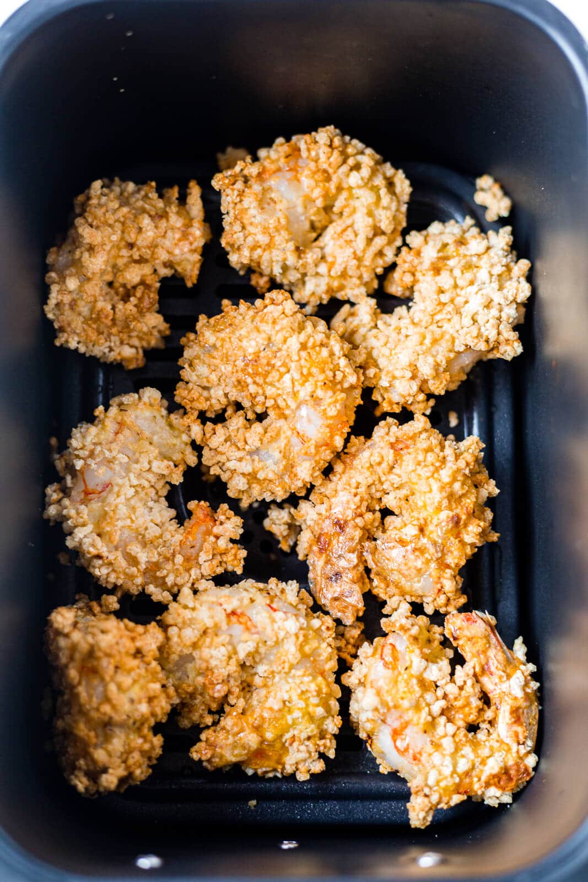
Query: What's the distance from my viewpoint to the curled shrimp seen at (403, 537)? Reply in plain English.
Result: In camera coordinates, the curled shrimp seen at (403, 537) has a depth of 398 millimeters.
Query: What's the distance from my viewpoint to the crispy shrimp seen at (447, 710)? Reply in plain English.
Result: In camera coordinates, the crispy shrimp seen at (447, 710) has a depth of 390 millimeters.
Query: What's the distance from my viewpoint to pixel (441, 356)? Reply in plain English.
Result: In camera coordinates, pixel (441, 356) has a depth of 402 millimeters.
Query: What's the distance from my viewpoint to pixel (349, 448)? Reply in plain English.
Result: In camera coordinates, pixel (349, 448) has a depth of 411 millimeters.
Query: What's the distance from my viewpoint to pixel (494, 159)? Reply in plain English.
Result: In camera coordinates, pixel (494, 159) has a depth of 418 millimeters.
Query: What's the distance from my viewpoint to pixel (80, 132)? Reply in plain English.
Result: In camera coordinates, pixel (80, 132) has a depth of 403 millimeters.
